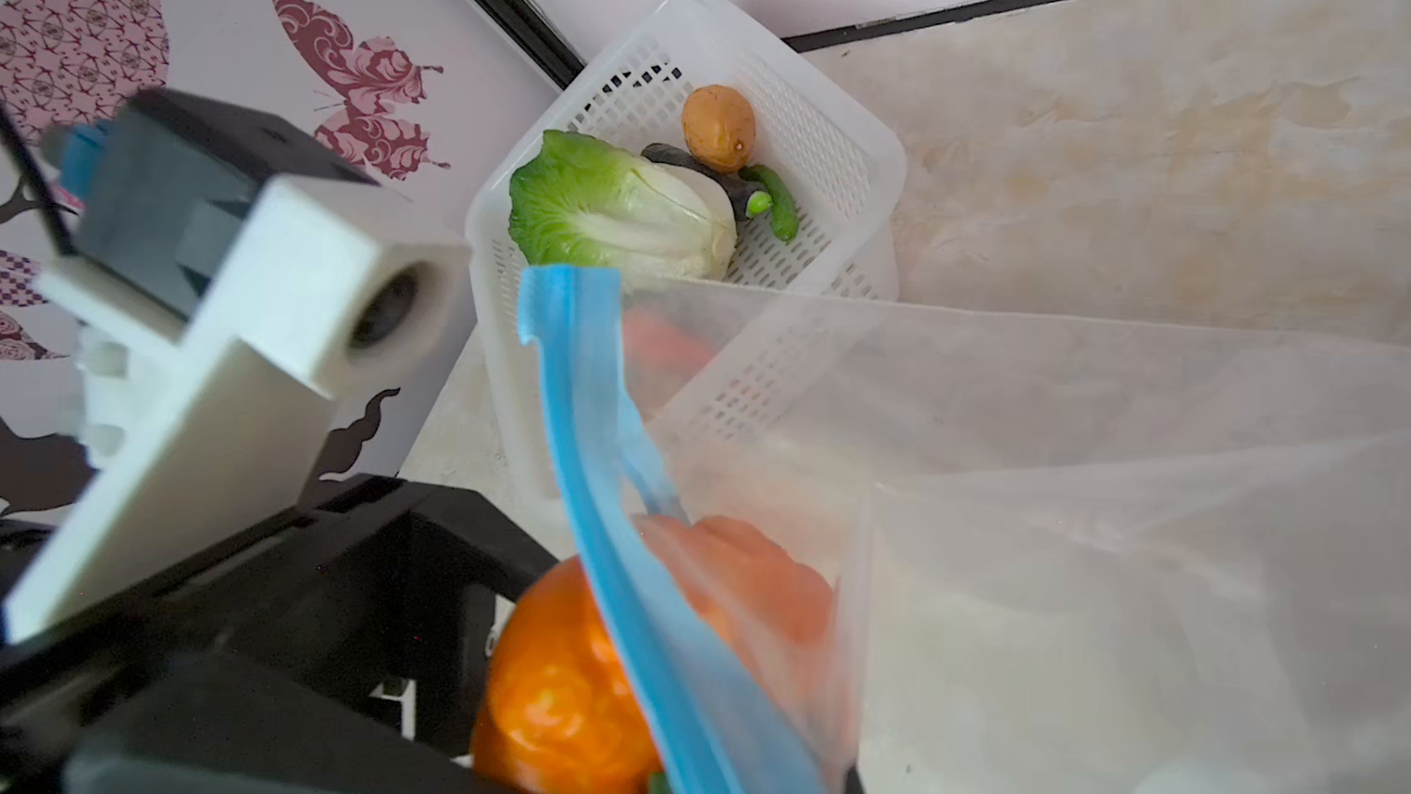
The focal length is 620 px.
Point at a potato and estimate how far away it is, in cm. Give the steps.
Pixel: (717, 112)
Endpoints: (718, 85), (718, 170)
Size in the image = 170 - 85 = 85 px
Physical size ≈ 6.1 cm
Distance from the camera = focal length × physical size / size in the image = 620 × 6.1 / 85 = 44.5 cm
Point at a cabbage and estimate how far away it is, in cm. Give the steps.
Pixel: (600, 208)
Endpoints: (511, 193), (732, 214)
Size in the image = √((732 - 511)² + (214 - 193)²) = 222 px
Physical size ≈ 16.0 cm
Distance from the camera = focal length × physical size / size in the image = 620 × 16.0 / 222 = 44.7 cm
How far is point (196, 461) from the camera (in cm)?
10.6
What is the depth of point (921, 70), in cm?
46.6
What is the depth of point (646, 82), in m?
0.503
